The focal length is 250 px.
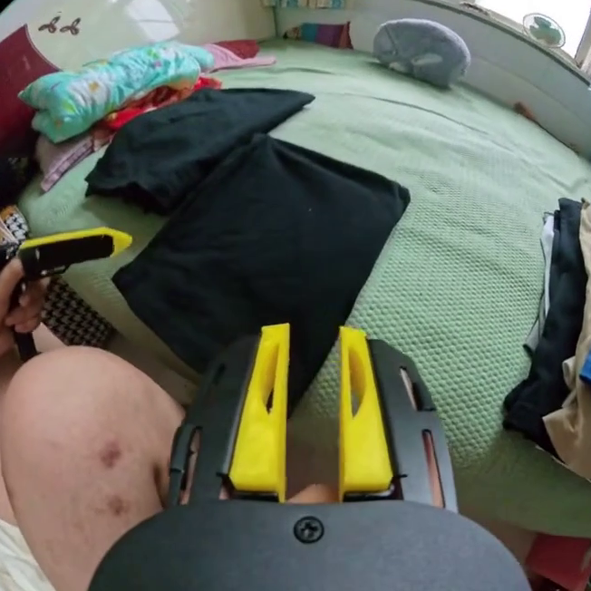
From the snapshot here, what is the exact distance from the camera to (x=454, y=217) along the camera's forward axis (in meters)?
0.330

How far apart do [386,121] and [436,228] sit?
0.343 meters

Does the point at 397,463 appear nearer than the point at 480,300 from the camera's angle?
Yes

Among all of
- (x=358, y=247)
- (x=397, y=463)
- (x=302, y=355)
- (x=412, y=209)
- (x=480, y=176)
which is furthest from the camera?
(x=480, y=176)

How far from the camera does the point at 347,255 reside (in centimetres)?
28.4

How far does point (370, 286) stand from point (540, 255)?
0.306 metres

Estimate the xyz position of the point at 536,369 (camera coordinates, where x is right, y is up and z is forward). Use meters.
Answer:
(0.243, -0.064, 0.174)

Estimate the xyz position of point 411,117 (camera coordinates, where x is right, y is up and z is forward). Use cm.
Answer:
(27.0, 45.6, 51.5)

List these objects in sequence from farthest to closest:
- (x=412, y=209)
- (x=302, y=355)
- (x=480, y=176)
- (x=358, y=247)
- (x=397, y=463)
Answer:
(x=480, y=176) > (x=412, y=209) > (x=358, y=247) > (x=302, y=355) > (x=397, y=463)

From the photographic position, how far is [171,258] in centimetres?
30.2

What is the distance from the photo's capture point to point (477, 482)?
6.92 inches

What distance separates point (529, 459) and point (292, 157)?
0.511 m

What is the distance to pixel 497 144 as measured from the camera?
0.516 m

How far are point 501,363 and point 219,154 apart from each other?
1.547 ft

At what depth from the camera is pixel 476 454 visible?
0.592ft

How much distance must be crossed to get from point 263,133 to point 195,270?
0.316m

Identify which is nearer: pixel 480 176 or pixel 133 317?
pixel 133 317

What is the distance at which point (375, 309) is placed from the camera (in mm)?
260

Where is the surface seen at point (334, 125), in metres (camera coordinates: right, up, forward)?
(0.070, 0.352, 0.462)

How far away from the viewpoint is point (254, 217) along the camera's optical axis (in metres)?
0.314

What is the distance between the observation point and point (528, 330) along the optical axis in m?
0.229

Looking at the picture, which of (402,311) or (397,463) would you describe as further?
(402,311)

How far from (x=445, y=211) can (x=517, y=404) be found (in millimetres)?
286
